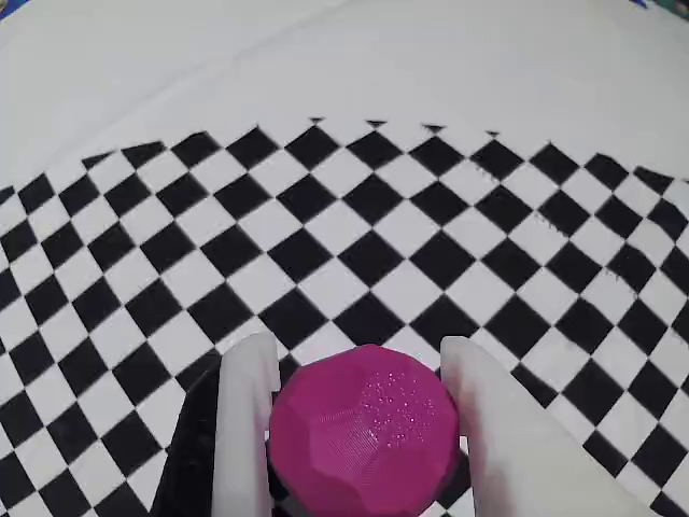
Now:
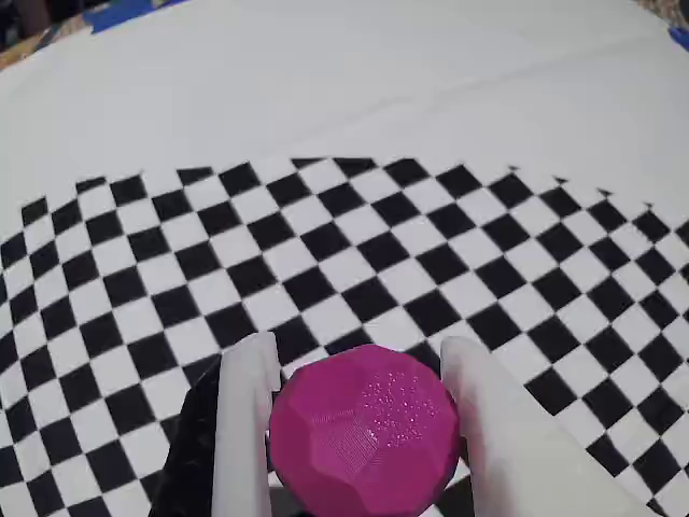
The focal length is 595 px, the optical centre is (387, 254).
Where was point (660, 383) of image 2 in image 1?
[521, 360]
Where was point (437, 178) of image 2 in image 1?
[227, 149]
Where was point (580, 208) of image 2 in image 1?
[401, 153]
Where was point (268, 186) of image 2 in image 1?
[59, 196]
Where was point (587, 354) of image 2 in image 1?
[416, 336]
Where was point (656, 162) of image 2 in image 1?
[502, 81]
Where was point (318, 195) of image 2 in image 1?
[104, 196]
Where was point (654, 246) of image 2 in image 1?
[501, 184]
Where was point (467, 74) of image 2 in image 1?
[271, 24]
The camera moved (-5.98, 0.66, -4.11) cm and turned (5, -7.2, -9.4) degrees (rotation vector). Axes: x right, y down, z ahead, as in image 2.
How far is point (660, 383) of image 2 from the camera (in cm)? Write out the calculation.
In image 1: (521, 360)
Lens distortion: too large to triangulate
Depth by eye: about 24.1 cm
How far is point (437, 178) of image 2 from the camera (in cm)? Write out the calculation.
In image 1: (227, 149)
Lens distortion: too large to triangulate
Depth by eye: about 31.2 cm
